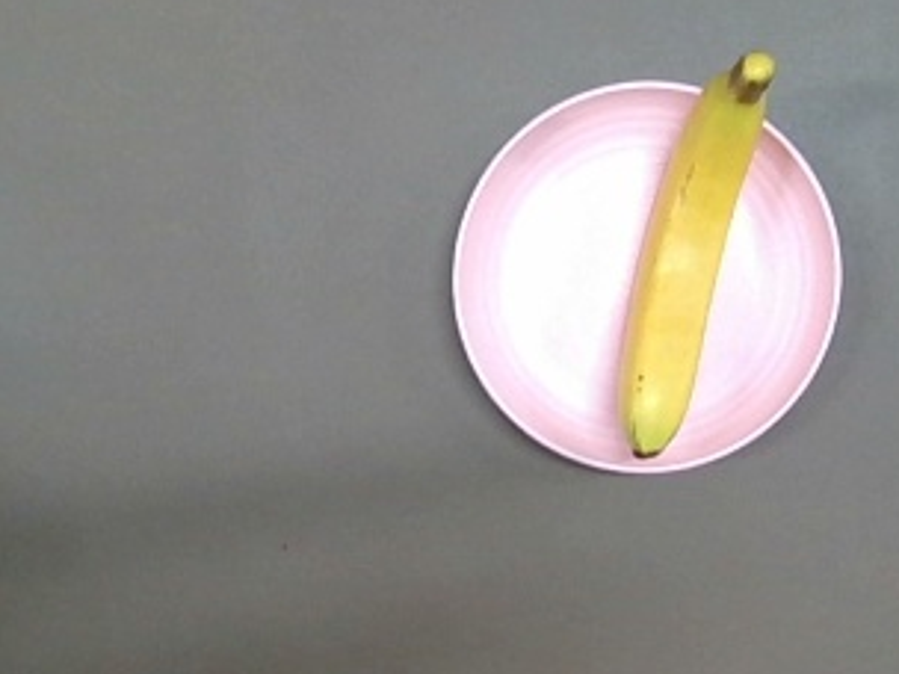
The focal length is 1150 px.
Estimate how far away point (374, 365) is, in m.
0.613
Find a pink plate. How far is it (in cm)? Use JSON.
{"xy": [557, 214], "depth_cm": 58.9}
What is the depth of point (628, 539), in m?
0.623
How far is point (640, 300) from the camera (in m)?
0.565
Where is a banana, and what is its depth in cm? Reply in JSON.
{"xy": [702, 184], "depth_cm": 54.7}
